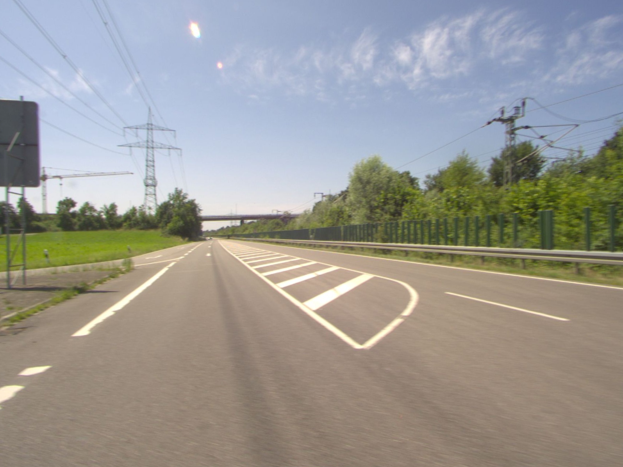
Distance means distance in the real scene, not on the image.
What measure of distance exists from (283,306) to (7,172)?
999cm

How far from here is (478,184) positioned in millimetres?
21296

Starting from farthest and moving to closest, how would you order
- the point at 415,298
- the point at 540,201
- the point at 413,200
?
the point at 413,200
the point at 540,201
the point at 415,298

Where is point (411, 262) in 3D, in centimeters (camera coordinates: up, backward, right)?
(-129, -1795, 471)

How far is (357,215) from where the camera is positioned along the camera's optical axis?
34.1 meters

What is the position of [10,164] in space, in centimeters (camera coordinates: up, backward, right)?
(190, -1090, -857)

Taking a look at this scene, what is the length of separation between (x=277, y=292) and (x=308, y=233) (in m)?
30.7

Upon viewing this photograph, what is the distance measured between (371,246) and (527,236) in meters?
10.1

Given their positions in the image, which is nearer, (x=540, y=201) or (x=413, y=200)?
(x=540, y=201)

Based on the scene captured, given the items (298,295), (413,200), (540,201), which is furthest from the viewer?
(413,200)

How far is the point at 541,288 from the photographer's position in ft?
30.5

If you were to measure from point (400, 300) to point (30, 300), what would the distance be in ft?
27.6

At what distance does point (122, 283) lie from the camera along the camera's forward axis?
41.6ft

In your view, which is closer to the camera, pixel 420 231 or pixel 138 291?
pixel 138 291

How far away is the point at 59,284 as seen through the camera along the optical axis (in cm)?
1152

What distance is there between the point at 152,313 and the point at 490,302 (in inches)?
264

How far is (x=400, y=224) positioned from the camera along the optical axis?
1018 inches

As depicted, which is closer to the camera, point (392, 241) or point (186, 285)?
point (186, 285)

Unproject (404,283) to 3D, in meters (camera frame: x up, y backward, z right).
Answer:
(-1.35, -10.69, 2.60)

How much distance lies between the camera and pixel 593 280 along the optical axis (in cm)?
1003

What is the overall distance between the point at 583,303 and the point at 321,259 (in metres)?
14.8

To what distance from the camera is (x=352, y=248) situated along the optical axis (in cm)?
2852

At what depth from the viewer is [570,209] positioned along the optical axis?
14.7 metres
